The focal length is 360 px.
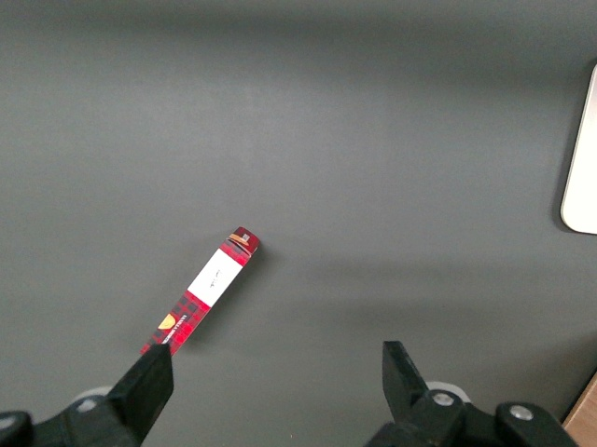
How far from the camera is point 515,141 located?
0.536 metres

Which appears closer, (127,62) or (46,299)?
(127,62)

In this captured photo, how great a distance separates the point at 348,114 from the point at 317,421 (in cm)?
50.5

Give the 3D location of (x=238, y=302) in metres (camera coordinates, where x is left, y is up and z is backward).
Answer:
(0.099, -0.117, -0.573)

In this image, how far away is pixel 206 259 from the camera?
57.0 cm

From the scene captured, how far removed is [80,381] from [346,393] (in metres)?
0.451

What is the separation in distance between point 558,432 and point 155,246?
0.554m

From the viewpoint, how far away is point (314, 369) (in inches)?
23.36

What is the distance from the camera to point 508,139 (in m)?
0.535

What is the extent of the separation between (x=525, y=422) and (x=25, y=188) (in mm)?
669

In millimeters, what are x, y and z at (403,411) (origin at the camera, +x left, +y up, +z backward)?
(-31, -56, -110)

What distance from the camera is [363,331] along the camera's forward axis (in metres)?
0.584

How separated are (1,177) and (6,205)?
0.103m

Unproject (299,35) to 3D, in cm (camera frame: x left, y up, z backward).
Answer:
(0.2, 27.4, -51.2)

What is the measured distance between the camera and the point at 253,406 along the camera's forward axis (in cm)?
60.5

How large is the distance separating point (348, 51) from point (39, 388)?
0.727m

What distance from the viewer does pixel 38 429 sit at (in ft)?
0.305

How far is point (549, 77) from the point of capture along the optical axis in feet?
1.703

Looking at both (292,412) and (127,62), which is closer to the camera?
(127,62)

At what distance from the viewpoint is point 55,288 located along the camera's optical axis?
56.8 cm

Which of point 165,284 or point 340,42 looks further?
point 165,284
